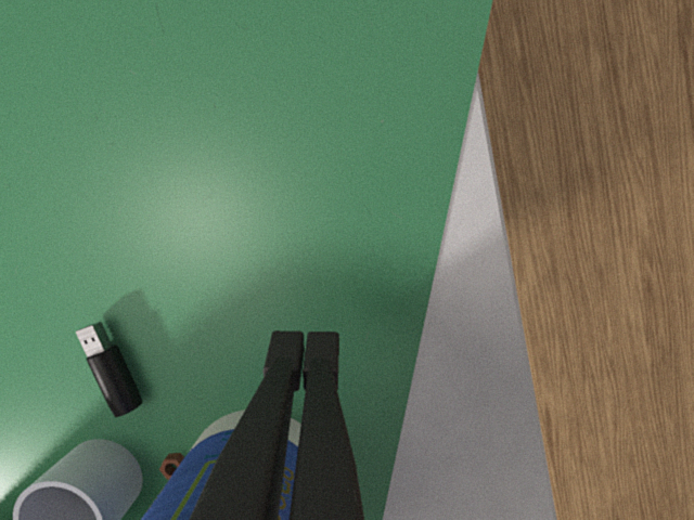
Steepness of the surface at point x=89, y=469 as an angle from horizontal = 90 deg
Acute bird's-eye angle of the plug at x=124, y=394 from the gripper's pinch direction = 69 deg
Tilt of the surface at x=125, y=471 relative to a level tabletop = 89 deg
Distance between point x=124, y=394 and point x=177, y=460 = 39 mm
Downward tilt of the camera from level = 80 deg
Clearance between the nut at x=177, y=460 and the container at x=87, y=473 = 12 mm
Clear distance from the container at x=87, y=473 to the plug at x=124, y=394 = 20 mm
